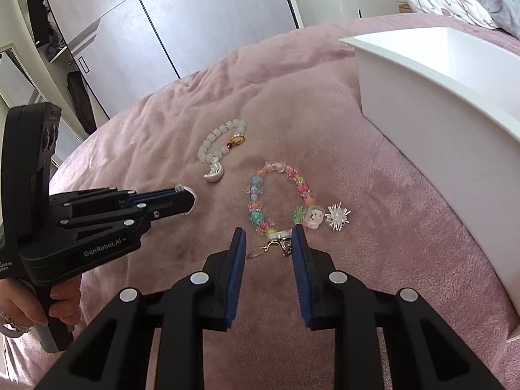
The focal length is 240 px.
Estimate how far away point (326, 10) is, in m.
1.893
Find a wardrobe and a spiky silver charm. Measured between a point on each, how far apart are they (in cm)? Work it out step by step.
Wardrobe: at (151, 0), depth ~ 107.2 cm
Spiky silver charm: at (337, 218), depth ~ 17.5 cm
Difference in the image plane ~ 141.1 cm
Depth difference = 107.2 - 17.5 = 89.7 cm
Straight-line distance = sqrt(difference in the image plane**2 + depth difference**2) = sqrt(141.1**2 + 89.7**2) = 167.2 cm
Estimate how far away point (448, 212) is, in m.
0.142
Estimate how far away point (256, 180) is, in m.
0.225
